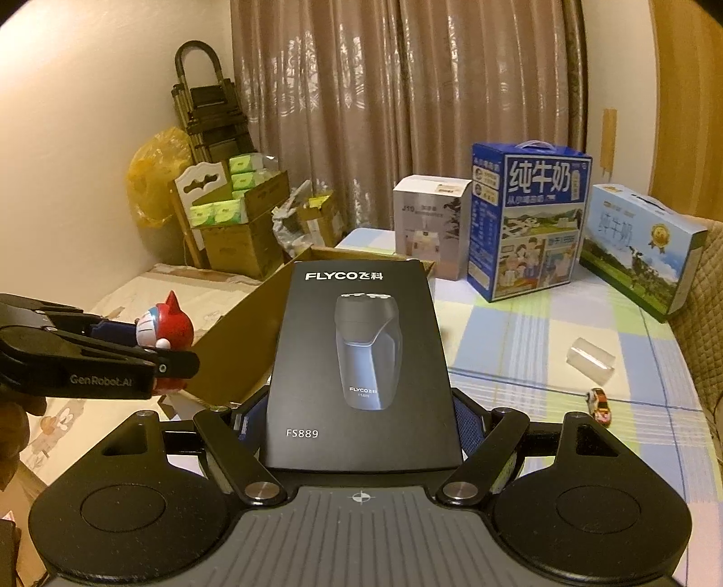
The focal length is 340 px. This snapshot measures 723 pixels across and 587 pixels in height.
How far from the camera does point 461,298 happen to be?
0.618 m

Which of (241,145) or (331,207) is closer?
(331,207)

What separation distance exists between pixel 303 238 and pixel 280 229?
0.098m

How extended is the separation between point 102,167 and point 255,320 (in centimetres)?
144.2

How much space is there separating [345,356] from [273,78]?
201.5 centimetres

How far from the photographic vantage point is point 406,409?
0.117 meters

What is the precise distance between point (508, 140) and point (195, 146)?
1574 mm

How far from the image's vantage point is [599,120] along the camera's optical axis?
87.2 cm

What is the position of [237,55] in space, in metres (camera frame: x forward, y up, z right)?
(1.522, 1.578, -0.765)

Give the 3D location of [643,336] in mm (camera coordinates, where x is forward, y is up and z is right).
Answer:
(468, -46, 526)

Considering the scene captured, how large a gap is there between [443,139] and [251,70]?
123.6 centimetres

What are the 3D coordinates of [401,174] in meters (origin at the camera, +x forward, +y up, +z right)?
(1.579, 0.684, 0.193)

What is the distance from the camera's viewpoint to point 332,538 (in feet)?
0.148

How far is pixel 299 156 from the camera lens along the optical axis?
176.8 cm

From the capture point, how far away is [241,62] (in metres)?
1.548

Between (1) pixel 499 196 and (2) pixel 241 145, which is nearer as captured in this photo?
(1) pixel 499 196

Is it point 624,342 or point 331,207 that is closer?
point 624,342

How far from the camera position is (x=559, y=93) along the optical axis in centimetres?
102.3

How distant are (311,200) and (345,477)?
133.5cm

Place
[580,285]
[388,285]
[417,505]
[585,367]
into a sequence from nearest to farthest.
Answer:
1. [417,505]
2. [388,285]
3. [585,367]
4. [580,285]

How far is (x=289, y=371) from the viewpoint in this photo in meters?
0.128

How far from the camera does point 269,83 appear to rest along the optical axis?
5.173ft

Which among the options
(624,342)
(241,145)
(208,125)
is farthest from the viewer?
(241,145)
